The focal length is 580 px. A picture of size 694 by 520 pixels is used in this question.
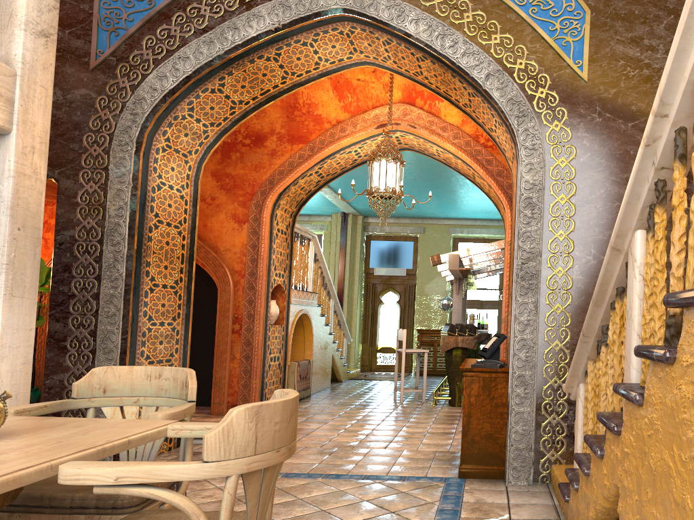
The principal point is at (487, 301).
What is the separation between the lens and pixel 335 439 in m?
7.01

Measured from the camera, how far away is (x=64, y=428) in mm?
2214

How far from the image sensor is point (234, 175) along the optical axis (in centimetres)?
868

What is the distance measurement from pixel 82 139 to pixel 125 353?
2.08 metres

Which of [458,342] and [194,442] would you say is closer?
[194,442]

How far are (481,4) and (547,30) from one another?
68 cm

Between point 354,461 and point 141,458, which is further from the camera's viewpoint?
point 354,461

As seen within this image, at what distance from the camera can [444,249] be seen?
1645 centimetres

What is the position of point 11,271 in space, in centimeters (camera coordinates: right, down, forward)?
(-274, -17, 333)

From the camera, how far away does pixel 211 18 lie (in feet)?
18.1

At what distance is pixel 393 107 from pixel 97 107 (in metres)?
3.95

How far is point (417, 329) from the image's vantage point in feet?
51.6

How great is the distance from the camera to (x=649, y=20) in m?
5.49

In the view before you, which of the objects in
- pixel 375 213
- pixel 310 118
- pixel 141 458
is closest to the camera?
pixel 141 458

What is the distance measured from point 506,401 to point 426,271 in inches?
444

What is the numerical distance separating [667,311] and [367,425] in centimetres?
646

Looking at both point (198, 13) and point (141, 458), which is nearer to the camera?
point (141, 458)

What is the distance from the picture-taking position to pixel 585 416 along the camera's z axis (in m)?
4.04

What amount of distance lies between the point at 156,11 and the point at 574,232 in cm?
453

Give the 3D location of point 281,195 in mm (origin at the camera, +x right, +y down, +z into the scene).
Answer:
(-3157, -1623, 8829)

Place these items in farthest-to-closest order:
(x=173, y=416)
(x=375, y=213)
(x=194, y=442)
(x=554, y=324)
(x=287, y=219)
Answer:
1. (x=375, y=213)
2. (x=287, y=219)
3. (x=554, y=324)
4. (x=173, y=416)
5. (x=194, y=442)

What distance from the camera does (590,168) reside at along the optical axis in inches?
214

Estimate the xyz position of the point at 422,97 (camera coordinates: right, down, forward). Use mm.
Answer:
(-987, -3004, 8485)
